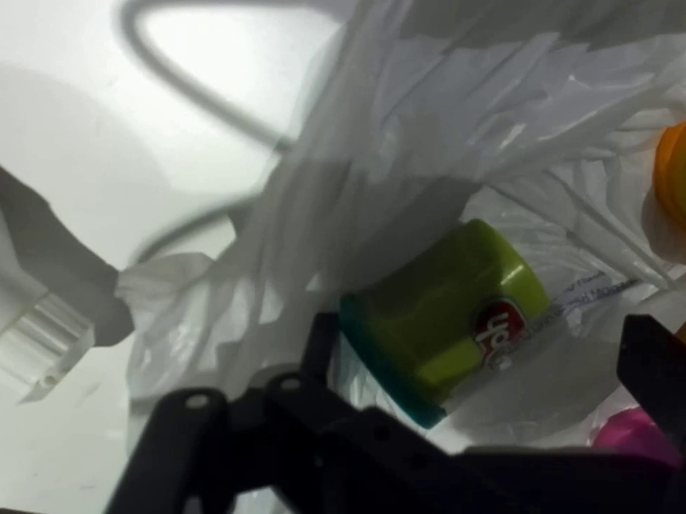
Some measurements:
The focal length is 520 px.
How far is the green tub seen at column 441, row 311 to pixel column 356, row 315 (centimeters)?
2.5
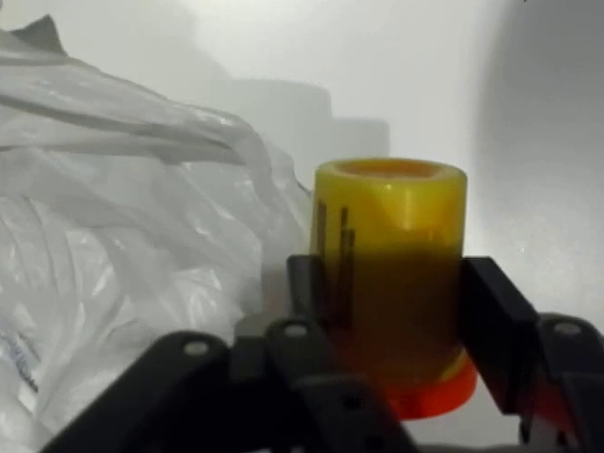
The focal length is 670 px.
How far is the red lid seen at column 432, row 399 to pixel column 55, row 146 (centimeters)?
15.6
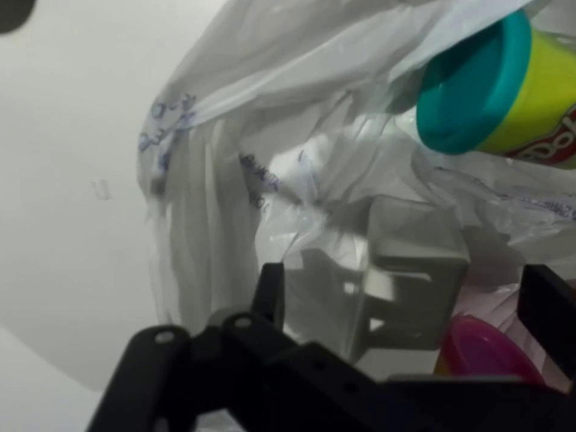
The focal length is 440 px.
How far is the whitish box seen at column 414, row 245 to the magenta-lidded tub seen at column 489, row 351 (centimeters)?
7.6
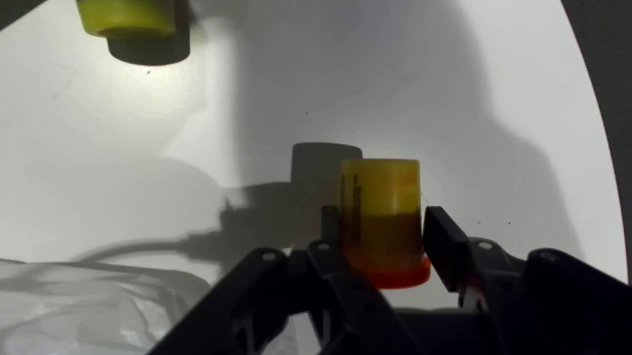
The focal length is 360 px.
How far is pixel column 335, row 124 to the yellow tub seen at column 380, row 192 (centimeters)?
6.4
